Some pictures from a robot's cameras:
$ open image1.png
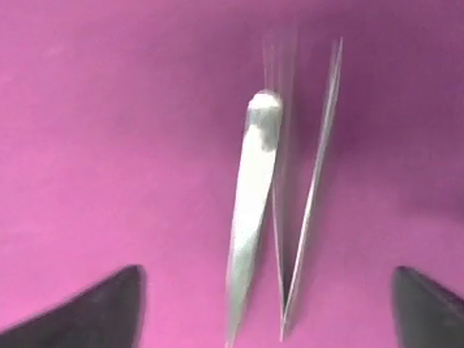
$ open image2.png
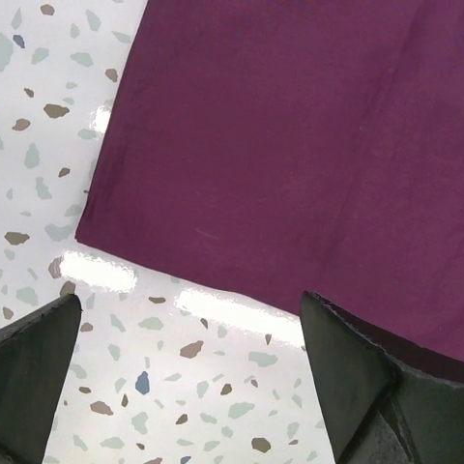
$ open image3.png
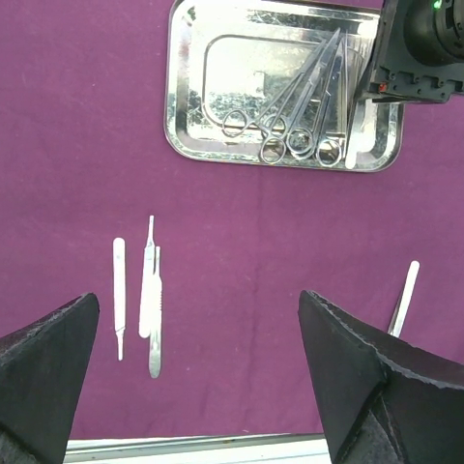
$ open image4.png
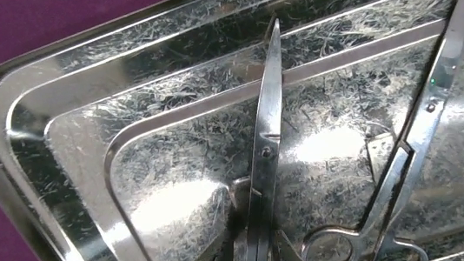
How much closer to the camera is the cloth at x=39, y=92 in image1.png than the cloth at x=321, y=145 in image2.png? 123 millimeters
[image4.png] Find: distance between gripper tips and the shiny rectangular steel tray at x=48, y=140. 92 millimeters
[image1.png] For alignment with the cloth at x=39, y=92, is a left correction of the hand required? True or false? true
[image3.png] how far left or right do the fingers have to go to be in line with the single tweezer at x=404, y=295 right by 211 millimeters
